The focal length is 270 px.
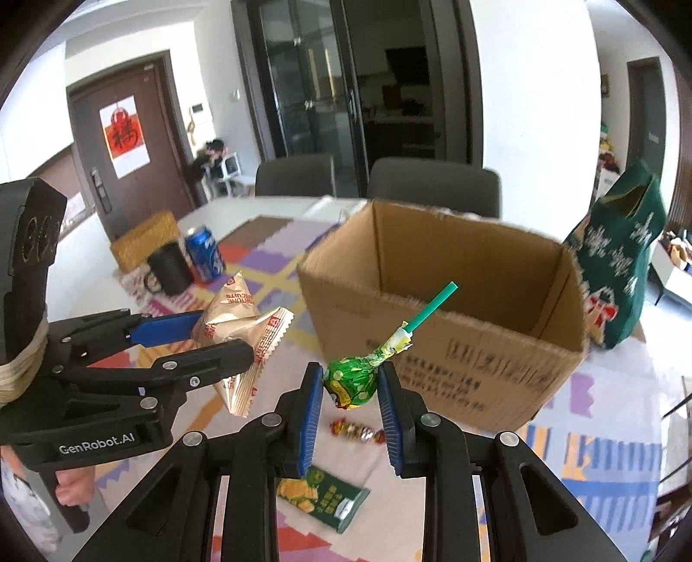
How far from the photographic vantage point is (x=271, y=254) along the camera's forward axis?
1.810 feet

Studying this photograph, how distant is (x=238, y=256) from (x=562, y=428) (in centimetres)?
66.4

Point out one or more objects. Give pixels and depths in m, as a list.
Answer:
- teal stick (353, 383): 0.111 m

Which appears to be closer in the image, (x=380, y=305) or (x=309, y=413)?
(x=309, y=413)

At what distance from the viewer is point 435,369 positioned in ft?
0.650

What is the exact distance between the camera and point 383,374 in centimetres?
10.6

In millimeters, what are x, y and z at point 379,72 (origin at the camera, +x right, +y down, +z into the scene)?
(352, -2695, 2325)

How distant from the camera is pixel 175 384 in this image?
8.4 cm

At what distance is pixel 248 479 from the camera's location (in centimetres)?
5.2

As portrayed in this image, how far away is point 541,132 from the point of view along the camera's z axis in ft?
2.620

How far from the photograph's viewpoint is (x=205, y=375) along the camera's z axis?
0.102 m

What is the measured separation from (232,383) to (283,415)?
60 mm

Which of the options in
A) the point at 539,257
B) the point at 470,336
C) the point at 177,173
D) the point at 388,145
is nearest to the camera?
the point at 470,336

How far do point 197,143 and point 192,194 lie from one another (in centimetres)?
47.7

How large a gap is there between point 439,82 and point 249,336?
5.326 feet

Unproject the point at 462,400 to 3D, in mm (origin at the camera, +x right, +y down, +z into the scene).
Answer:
(99, 91, 207)

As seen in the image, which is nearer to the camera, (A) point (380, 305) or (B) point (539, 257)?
(A) point (380, 305)

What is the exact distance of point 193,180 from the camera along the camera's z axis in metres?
1.860
